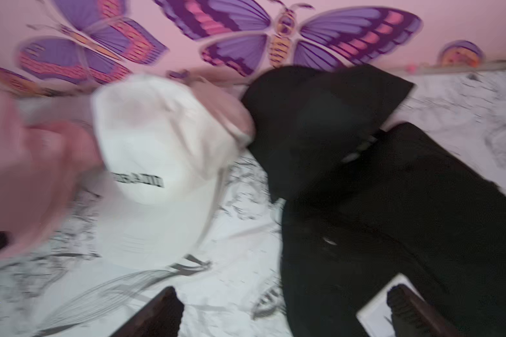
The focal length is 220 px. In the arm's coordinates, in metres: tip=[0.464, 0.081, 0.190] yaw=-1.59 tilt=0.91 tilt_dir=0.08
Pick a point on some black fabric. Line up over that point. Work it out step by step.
Black fabric: pixel (402, 211)
Where the gripper would land: (300, 291)
Error right in the image ~ 0.095 m
Error up in the image ~ 0.062 m
Image right, in the arm's axes = (cos(yaw), sin(yaw)) = (cos(-1.59), sin(-1.59)) = (-0.019, -1.000)
Image up, in the arm's axes = (-sin(yaw), cos(yaw)) = (1.000, -0.019)
Move = error right * image right + error up * image up = 0.095 * (-0.019, -1.000) + 0.062 * (1.000, -0.019) = (0.060, -0.096) m
New position = tip + move = (0.464, 0.081) + (0.060, -0.096) = (0.524, -0.015) m
Length of the move = sqrt(0.060**2 + (-0.096)**2) = 0.113 m
Lined up before moving (within 0.02 m)? 0.113 >= 0.02, so no
